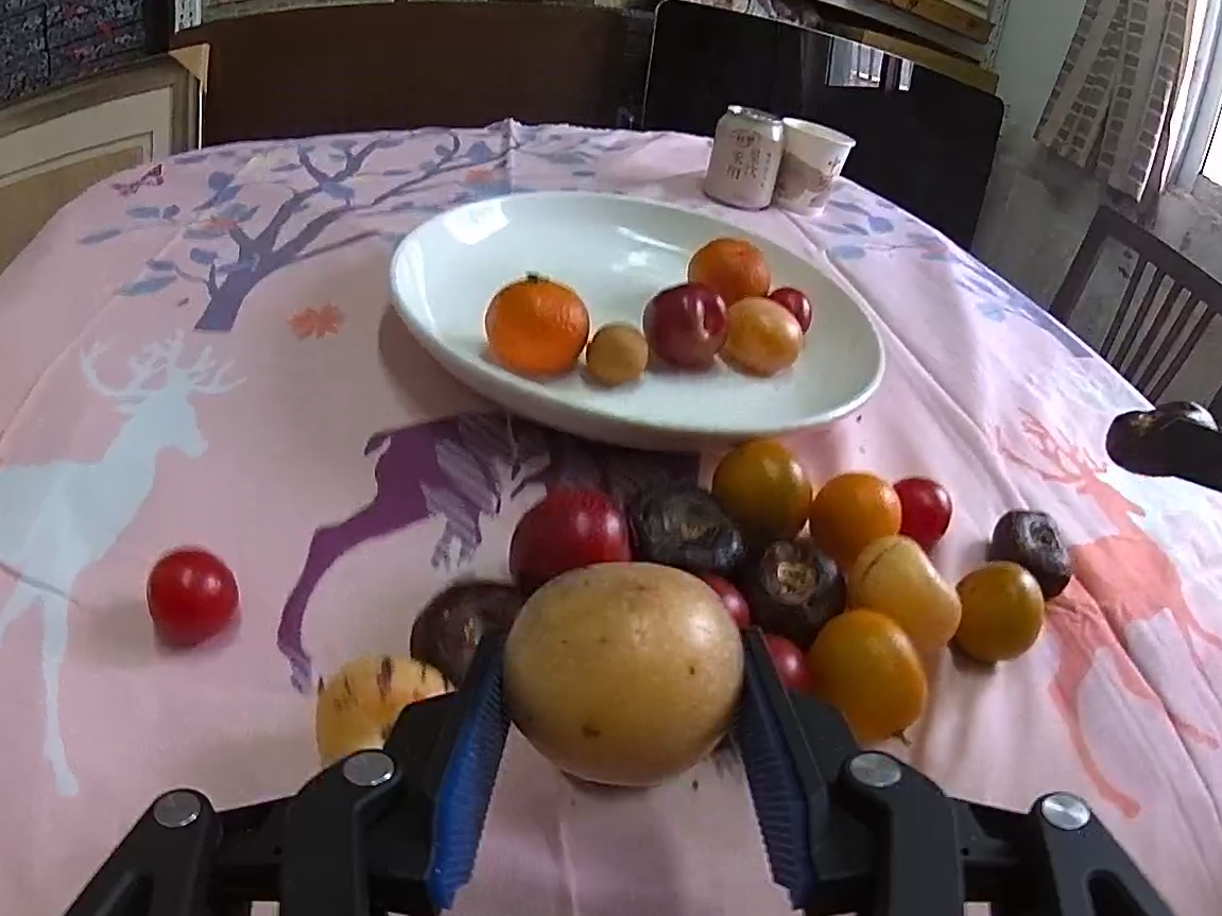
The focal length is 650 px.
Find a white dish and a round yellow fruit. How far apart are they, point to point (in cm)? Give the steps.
White dish: at (457, 265), depth ≈ 33.8 cm
Round yellow fruit: at (624, 673), depth ≈ 9.4 cm
Difference in the image plane ≈ 17.4 cm
Depth difference = 33.8 - 9.4 = 24.4 cm
Straight-line distance = sqrt(difference in the image plane^2 + depth difference^2) = sqrt(17.4^2 + 24.4^2) = 30.0 cm
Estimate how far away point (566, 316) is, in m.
0.273
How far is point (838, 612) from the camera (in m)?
0.204
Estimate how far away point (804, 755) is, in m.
0.082
